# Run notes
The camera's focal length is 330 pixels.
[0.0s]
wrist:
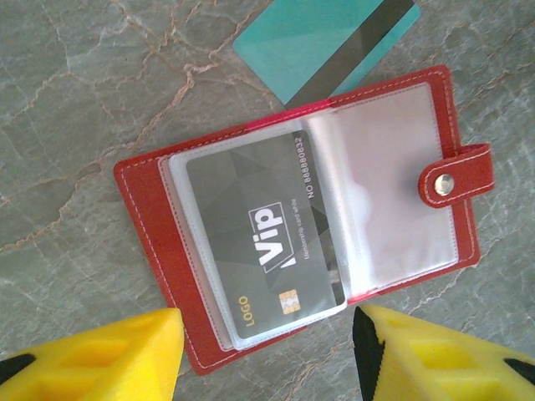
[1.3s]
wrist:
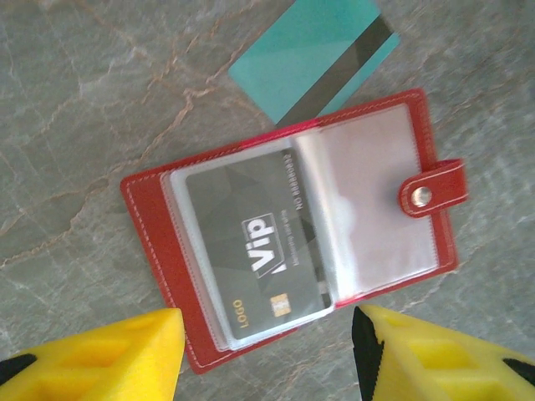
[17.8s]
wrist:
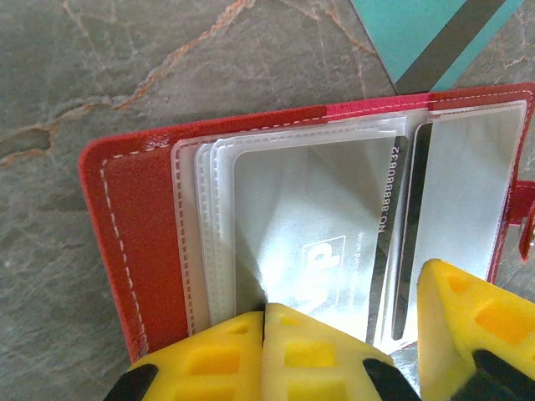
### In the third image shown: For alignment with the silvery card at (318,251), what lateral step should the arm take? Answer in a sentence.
My estimate is 14 mm to the right.

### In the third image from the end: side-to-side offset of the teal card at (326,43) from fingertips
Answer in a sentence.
I'd say 27 mm to the right.

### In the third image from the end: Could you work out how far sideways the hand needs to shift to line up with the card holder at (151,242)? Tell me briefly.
About 49 mm to the left.

